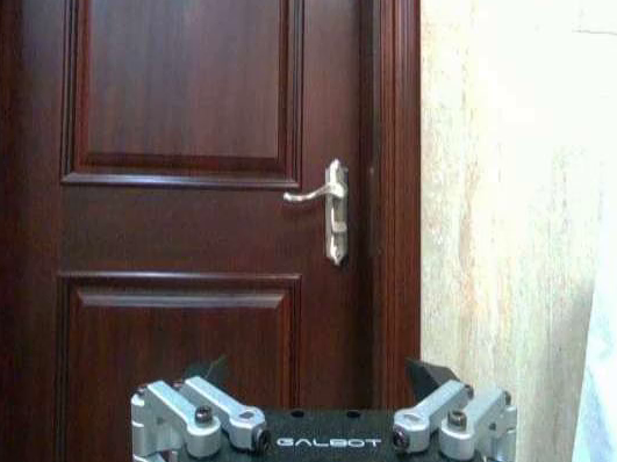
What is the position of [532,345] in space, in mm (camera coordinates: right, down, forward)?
(383, 147, 650)

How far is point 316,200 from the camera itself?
28.11 inches

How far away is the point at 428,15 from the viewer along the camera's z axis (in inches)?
26.11

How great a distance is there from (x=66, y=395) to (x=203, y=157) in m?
0.410

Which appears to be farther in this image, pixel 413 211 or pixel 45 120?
pixel 45 120

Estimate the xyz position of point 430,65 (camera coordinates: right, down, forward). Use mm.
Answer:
(209, -214, 658)

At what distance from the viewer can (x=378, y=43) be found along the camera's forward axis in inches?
26.08

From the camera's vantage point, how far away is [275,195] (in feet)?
2.355

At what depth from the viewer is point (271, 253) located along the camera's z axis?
2.333 feet

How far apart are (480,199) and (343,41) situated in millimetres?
340

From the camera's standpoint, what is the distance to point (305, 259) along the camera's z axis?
716mm

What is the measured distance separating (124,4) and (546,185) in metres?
0.810

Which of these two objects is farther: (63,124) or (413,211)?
(63,124)

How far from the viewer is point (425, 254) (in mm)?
640

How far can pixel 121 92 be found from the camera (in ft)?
2.302

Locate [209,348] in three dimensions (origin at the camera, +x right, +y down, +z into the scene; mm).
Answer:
(-184, 164, 691)

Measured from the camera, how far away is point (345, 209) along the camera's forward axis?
72.2 cm

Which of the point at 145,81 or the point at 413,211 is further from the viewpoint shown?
the point at 145,81

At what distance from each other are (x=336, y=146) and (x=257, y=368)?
0.350 m

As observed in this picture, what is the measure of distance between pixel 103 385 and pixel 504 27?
86.4 centimetres

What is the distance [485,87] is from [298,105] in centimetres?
33.3
